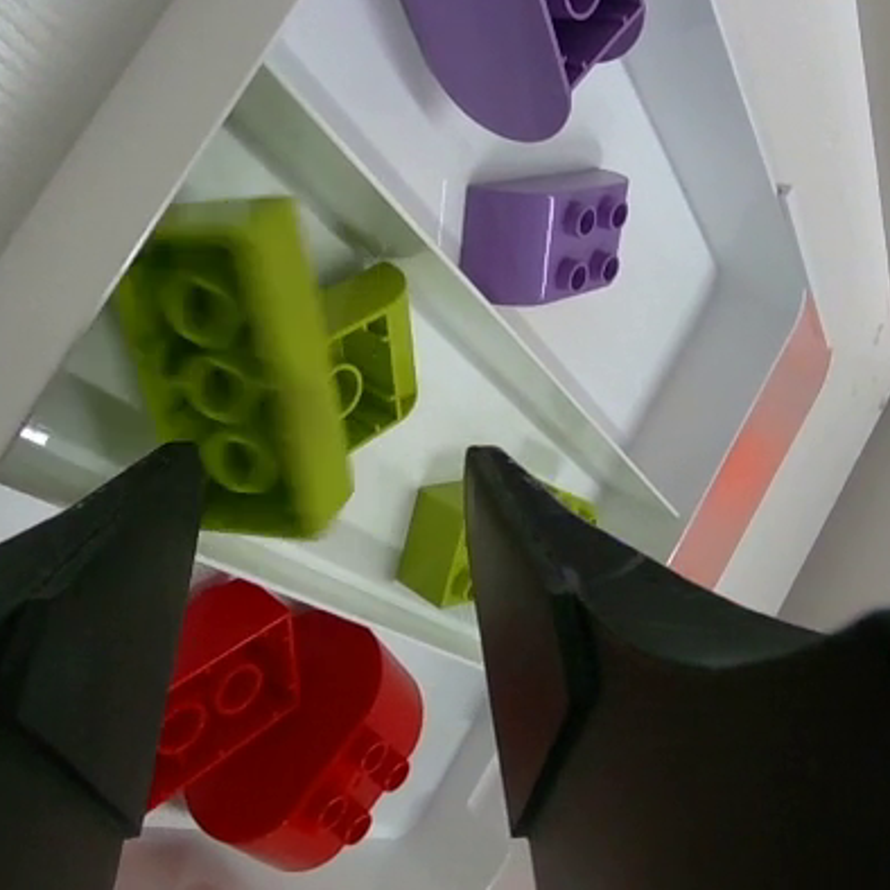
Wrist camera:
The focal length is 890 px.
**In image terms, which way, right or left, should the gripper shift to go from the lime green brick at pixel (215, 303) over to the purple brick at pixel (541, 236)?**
Right.

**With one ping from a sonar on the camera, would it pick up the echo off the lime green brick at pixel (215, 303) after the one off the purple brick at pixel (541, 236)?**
No.

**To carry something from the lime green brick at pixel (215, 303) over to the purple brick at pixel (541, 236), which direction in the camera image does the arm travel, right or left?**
Right.

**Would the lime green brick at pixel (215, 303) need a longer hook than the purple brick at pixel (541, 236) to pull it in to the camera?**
No.

